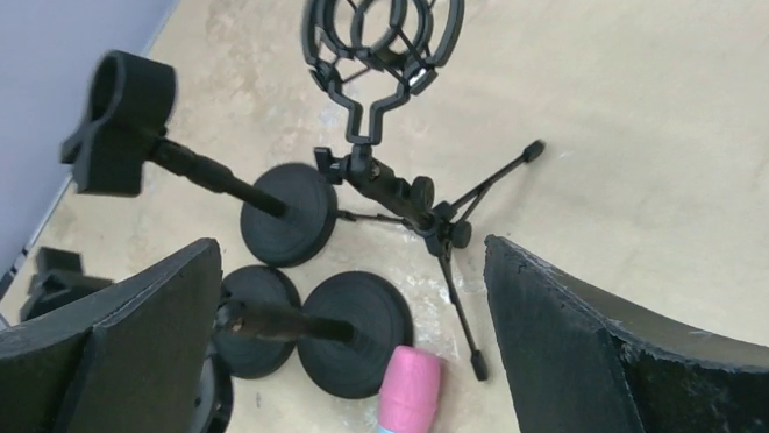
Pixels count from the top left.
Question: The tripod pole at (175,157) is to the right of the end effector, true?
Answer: No

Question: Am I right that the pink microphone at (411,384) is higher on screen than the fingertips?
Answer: No

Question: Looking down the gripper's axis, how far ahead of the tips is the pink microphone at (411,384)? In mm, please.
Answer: 70 millimetres

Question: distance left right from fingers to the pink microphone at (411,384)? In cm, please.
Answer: 4.5 centimetres right

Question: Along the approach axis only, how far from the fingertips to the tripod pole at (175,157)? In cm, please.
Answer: 19.0 centimetres

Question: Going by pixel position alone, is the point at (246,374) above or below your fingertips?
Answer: Below

